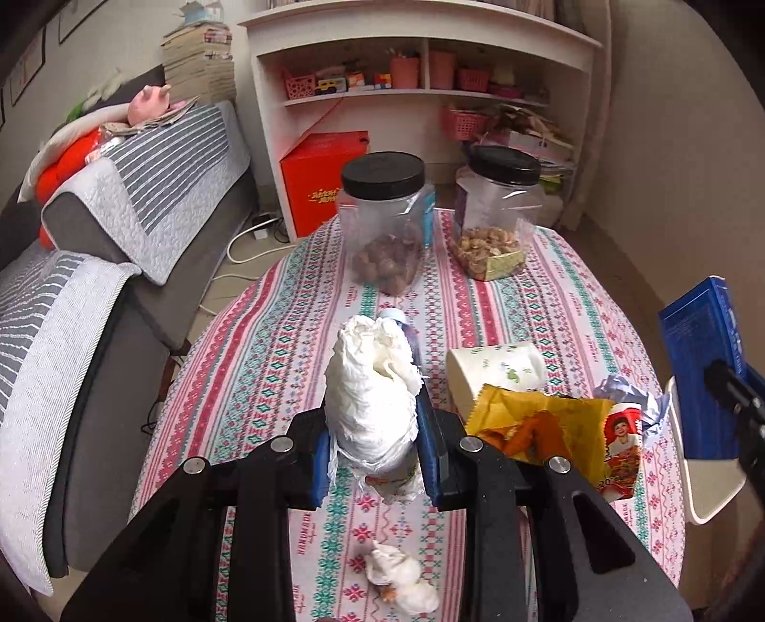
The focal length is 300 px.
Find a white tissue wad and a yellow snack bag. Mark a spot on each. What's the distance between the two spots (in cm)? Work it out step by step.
White tissue wad: pixel (373, 376), depth ≈ 8.2 cm
Yellow snack bag: pixel (543, 424), depth ≈ 20.0 cm
Offset across the image ≈ 15.3 cm
Depth offset = 20.0 − 8.2 = 11.8 cm
Straight-line distance = √(offset across the image² + depth offset²) = √(15.3² + 11.8²) = 19.3 cm
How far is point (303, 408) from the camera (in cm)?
27.9
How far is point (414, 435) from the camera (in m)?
0.091
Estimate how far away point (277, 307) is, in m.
0.396
